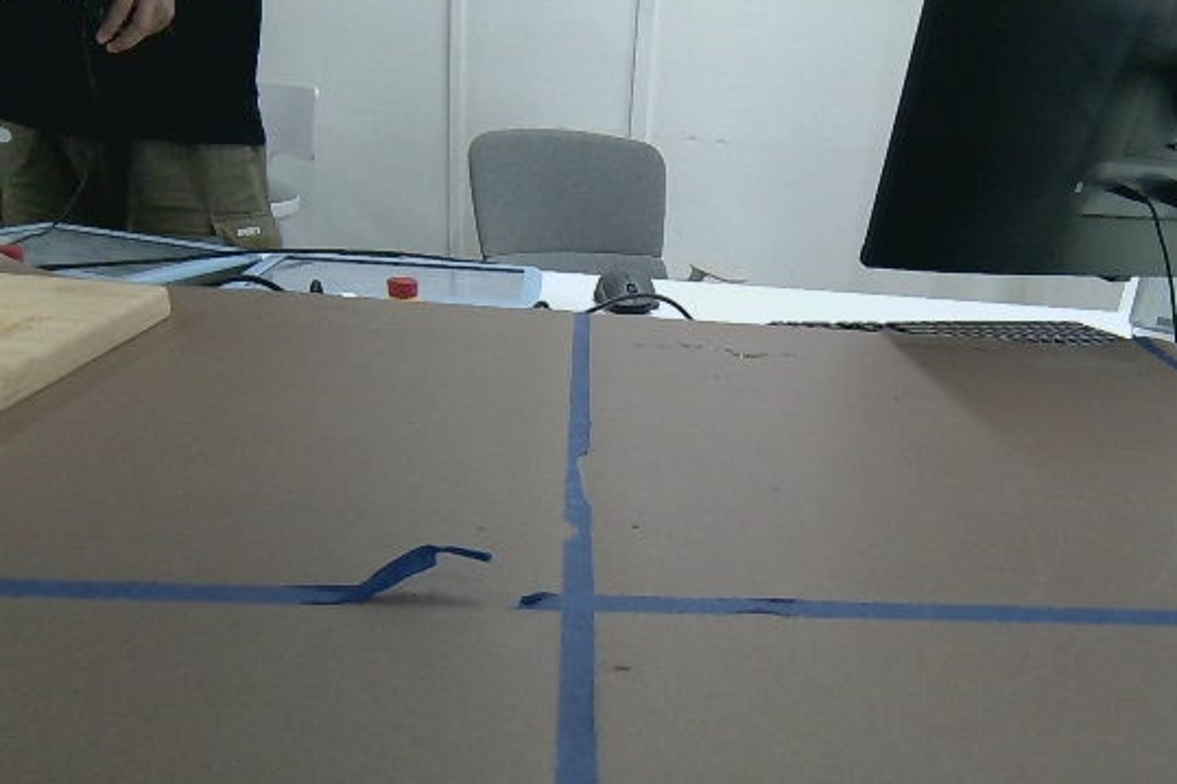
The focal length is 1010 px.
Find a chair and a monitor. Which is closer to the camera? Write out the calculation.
Chair: at (566, 206), depth ~ 213.5 cm
Monitor: at (1092, 119), depth ~ 75.9 cm
Compare the depths: 75.9 < 213.5
Closer to the camera: monitor
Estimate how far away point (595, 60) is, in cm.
236.5
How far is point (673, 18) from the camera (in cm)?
234.7
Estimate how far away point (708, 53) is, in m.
2.390
